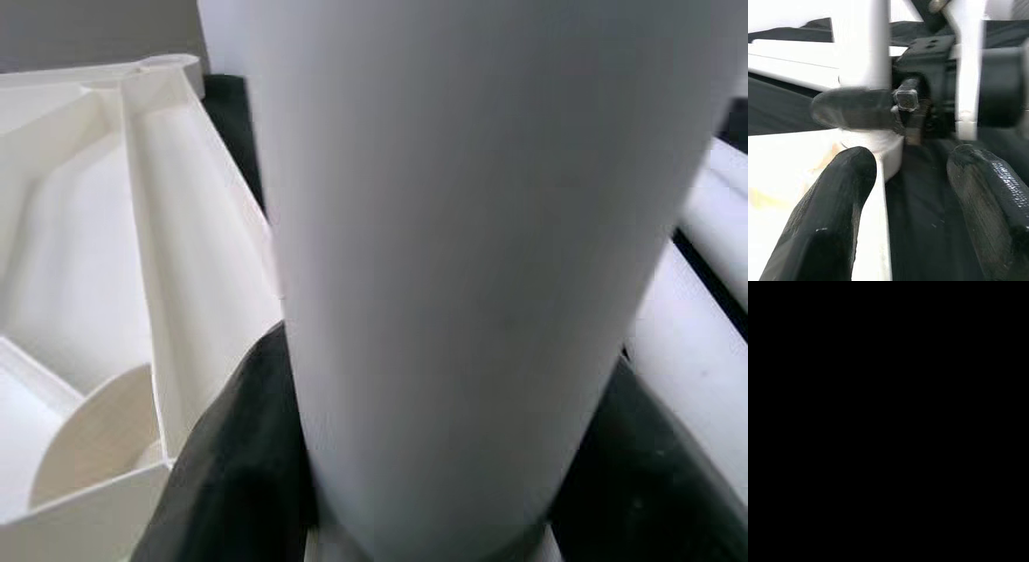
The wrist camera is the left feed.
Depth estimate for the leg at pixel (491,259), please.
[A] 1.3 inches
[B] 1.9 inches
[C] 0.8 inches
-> [B] 1.9 inches
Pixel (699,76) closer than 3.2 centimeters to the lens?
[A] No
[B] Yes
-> [A] No
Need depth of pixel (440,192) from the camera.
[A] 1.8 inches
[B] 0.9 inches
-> [A] 1.8 inches
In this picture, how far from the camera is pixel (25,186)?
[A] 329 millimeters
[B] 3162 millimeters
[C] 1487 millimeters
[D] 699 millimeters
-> [A] 329 millimeters
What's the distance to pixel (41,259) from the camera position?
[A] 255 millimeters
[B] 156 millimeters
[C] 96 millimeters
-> [A] 255 millimeters
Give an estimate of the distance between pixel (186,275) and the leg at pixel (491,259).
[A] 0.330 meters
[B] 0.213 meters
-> [B] 0.213 meters
